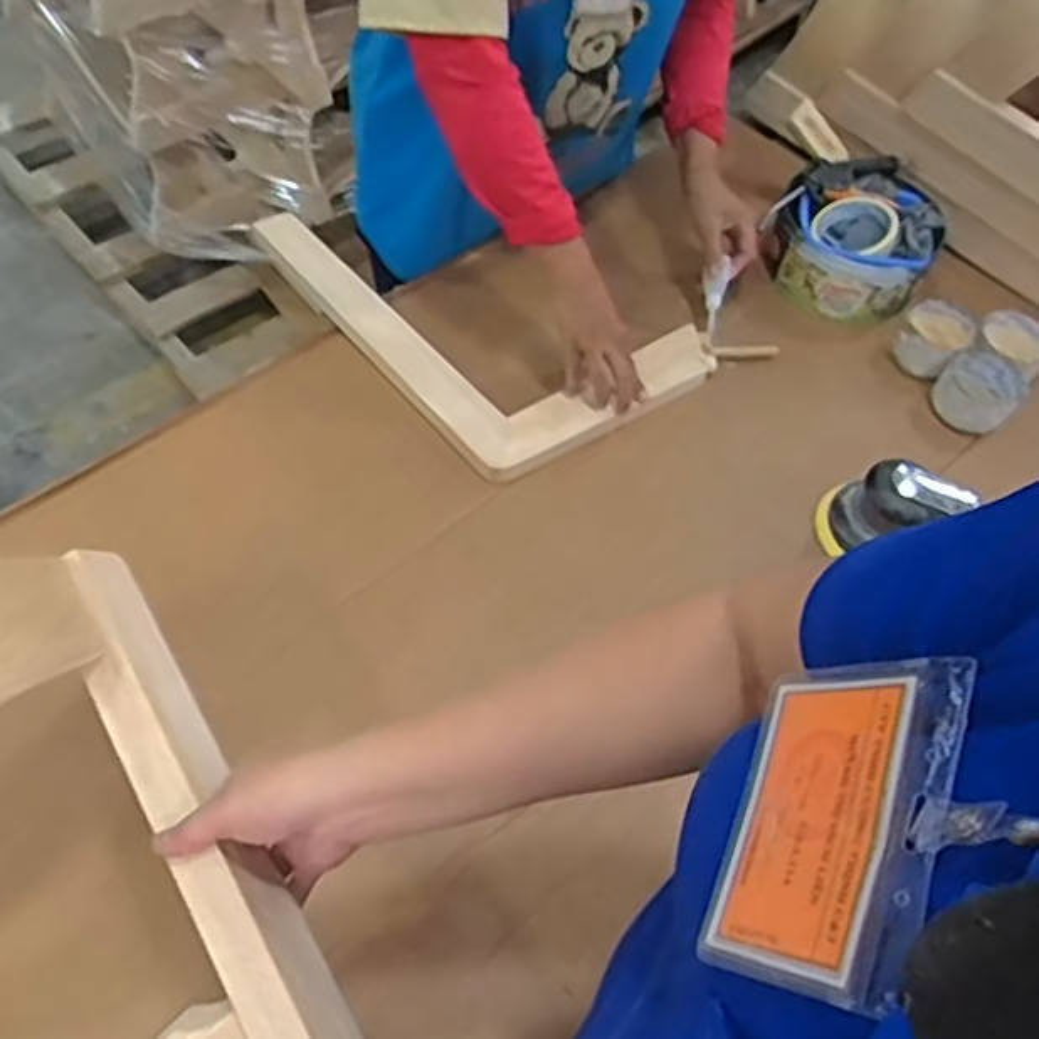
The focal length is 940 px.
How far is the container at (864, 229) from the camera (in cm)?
109.4
